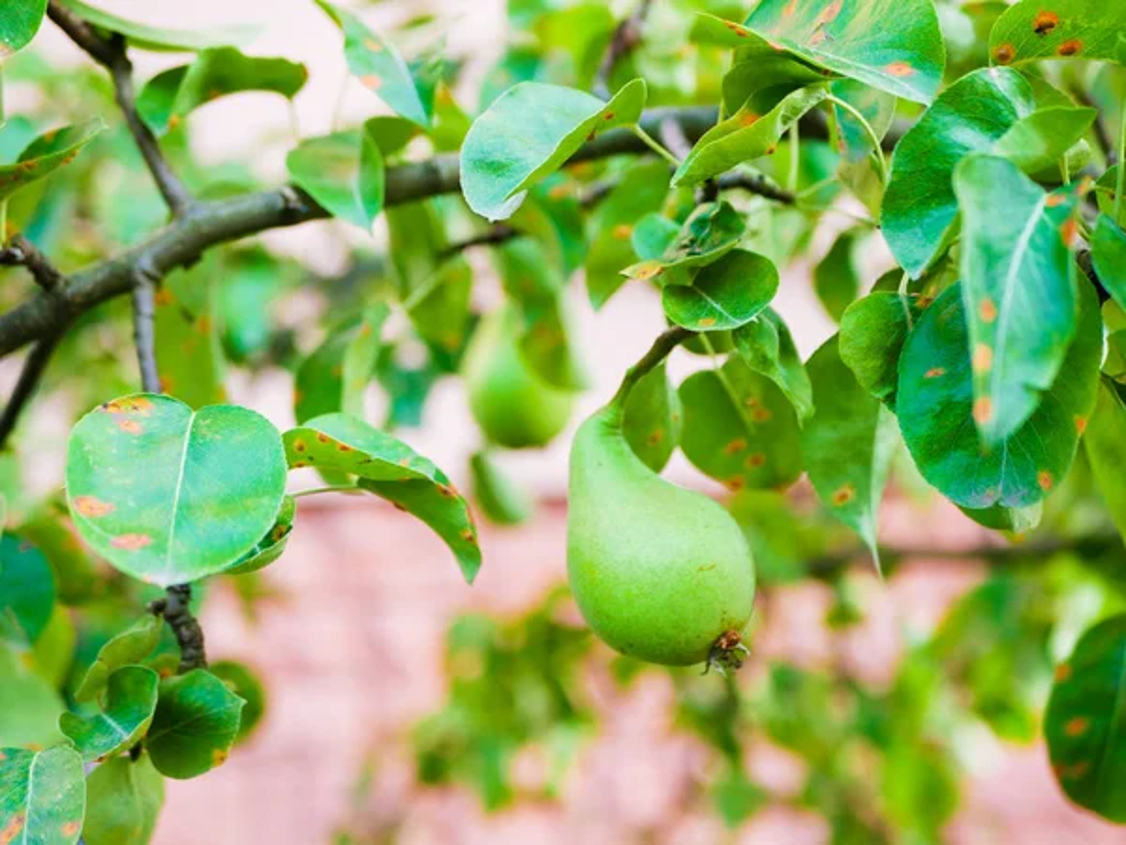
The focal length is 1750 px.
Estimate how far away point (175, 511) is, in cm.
39.8
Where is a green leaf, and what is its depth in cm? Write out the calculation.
Pixel: (1014, 288)
Edges: (1010, 164), (1014, 430)
Size in the image = √((1014 − 1010)² + (430 − 164)²) = 266 px
Actual size ≈ 5.5 cm
Distance from the camera = focal length × actual size / size in the image = 1750 × 5.5 / 266 = 36.2 cm
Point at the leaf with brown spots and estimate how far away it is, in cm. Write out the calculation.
Pixel: (956, 406)
Edges: (896, 400), (1087, 415)
Size in the image = √((1087 − 896)² + (415 − 400)²) = 192 px
Actual size ≈ 4.6 cm
Distance from the camera = focal length × actual size / size in the image = 1750 × 4.6 / 192 = 41.9 cm
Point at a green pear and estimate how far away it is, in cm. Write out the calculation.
Pixel: (652, 554)
Edges: (578, 430), (721, 661)
Size in the image = √((721 − 578)² + (661 − 430)²) = 272 px
Actual size ≈ 7.0 cm
Distance from the camera = focal length × actual size / size in the image = 1750 × 7.0 / 272 = 45.0 cm
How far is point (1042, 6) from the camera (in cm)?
43.9
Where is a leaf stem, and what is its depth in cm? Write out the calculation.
Pixel: (867, 130)
Edges: (832, 94), (886, 183)
Size in the image = √((886 − 832)² + (183 − 94)²) = 104 px
Actual size ≈ 2.8 cm
Distance from the camera = focal length × actual size / size in the image = 1750 × 2.8 / 104 = 47.1 cm
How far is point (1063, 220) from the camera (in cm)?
37.6
